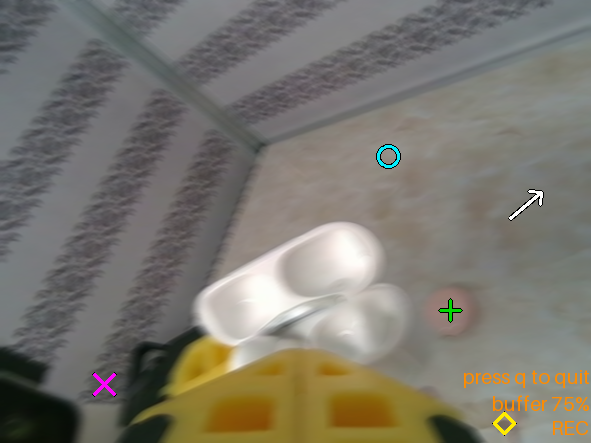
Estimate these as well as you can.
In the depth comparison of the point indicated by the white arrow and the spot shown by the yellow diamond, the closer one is the spot shown by the yellow diamond.
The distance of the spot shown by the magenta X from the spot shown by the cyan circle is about 59.2cm.
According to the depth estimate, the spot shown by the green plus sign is 40.2cm from the camera.
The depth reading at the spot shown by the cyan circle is 60.3cm.
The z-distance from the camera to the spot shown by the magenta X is 69.0cm.
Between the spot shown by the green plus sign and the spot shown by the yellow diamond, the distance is 10.5cm.
